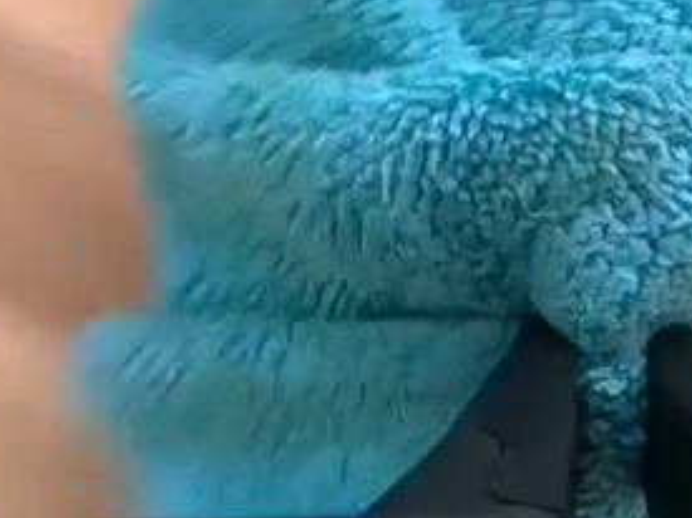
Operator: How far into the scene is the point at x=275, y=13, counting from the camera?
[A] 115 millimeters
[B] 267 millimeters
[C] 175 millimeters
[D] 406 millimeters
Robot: A
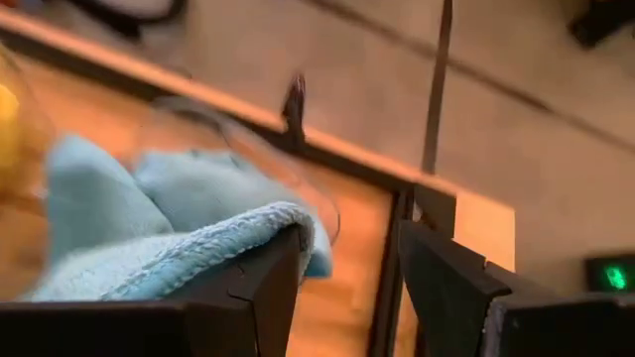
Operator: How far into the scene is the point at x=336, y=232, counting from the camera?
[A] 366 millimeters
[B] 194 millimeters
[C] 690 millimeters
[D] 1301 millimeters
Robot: A
